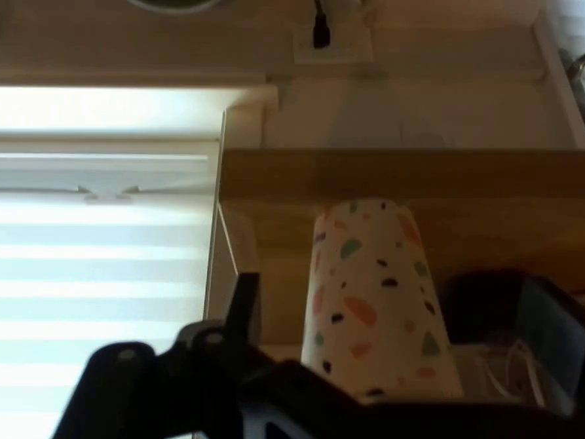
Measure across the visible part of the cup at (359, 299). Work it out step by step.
True size ≈ 6.6 cm
Opposite edges: (306, 302), (436, 297)
Size in pixels = sqrt((436 - 306)^2 + (302 - 297)^2) = 130 px
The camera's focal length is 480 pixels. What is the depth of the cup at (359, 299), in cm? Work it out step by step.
Depth = focal length * true size / size in pixels = 480 * 6.6 / 130 = 24.4 cm
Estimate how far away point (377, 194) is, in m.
0.272
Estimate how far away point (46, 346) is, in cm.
62.7
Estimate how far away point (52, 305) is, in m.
0.655
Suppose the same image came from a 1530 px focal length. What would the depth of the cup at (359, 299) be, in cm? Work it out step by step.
Depth = focal length * true size / size in pixels = 1530 * 6.6 / 130 = 77.7 cm
